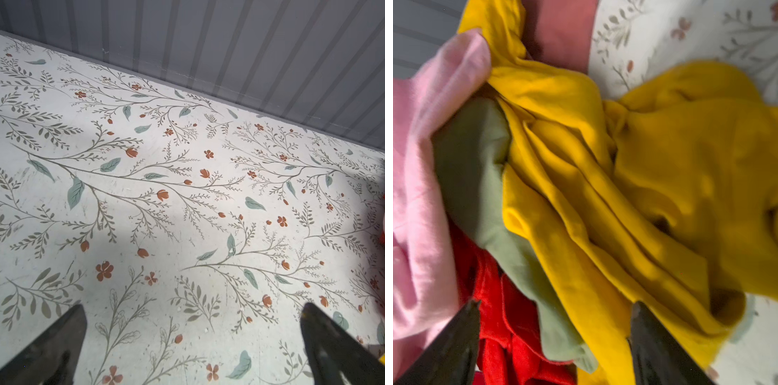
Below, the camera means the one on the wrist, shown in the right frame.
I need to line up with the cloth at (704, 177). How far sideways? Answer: right 0.066 m
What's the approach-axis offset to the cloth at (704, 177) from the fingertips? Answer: around 0.029 m
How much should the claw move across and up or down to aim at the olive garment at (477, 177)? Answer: left 0.054 m and up 0.010 m
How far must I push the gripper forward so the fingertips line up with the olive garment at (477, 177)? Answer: around 0.093 m
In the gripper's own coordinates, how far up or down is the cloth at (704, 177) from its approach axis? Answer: up 0.042 m
